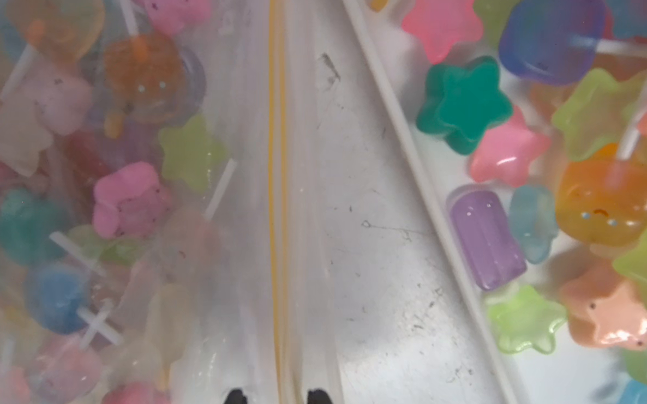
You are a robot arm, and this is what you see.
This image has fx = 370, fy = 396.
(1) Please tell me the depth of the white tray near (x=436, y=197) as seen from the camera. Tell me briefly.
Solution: Roughly 4.5 inches.
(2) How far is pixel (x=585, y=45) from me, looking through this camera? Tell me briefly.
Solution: Looks like 3.8 inches.
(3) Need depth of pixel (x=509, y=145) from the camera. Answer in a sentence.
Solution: I'd estimate 4.3 inches.
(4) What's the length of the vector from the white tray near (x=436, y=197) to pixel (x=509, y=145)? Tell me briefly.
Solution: Estimated: 0.9 inches.
